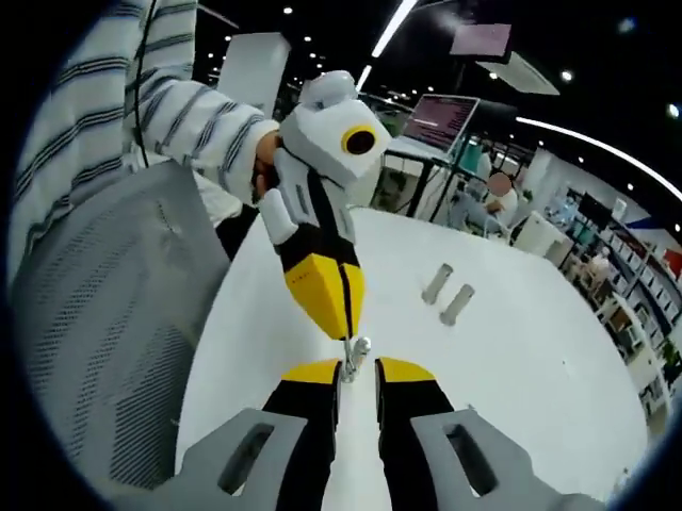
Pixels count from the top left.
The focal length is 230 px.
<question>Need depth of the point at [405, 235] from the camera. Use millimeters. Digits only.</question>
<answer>498</answer>
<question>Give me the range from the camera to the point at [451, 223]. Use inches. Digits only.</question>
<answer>80</answer>
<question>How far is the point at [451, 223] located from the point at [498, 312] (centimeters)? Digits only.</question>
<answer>188</answer>
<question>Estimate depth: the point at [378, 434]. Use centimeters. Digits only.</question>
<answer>16</answer>
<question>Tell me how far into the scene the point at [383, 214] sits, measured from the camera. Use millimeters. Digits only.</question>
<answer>567</answer>
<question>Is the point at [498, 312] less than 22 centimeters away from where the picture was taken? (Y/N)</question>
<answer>N</answer>
